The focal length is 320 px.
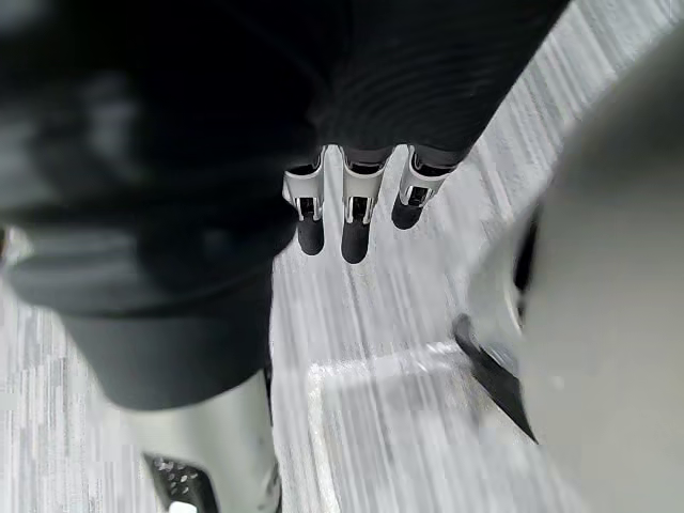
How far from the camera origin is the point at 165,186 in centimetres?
4.5

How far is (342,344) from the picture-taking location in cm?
58.2

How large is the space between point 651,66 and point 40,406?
135.0cm

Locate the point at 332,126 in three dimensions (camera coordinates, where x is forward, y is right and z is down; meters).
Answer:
(0.066, 0.000, -0.030)

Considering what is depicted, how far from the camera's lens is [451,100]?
0.213 ft

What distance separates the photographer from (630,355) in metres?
0.116

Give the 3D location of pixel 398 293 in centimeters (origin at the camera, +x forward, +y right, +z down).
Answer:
(55.7, 11.3, 4.0)

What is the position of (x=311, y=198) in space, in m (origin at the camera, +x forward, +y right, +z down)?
(0.132, -0.009, -0.030)

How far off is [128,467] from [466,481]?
2.377ft

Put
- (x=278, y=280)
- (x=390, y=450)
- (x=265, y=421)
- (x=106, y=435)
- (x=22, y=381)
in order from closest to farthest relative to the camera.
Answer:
(x=265, y=421) < (x=390, y=450) < (x=278, y=280) < (x=106, y=435) < (x=22, y=381)

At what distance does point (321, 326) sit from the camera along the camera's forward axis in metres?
0.607

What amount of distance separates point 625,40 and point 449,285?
1.529ft

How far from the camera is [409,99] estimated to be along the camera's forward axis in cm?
6.3

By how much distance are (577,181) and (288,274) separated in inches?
22.14

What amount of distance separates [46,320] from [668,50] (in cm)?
137.0

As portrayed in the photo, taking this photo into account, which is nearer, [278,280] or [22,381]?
[278,280]

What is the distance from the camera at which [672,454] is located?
0.108 meters

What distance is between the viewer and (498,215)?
0.513 m

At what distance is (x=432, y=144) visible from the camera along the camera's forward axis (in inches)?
3.26

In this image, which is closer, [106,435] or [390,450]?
[390,450]

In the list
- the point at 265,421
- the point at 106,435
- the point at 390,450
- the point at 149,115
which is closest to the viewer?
the point at 149,115

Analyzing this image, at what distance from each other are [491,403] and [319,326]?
0.999ft
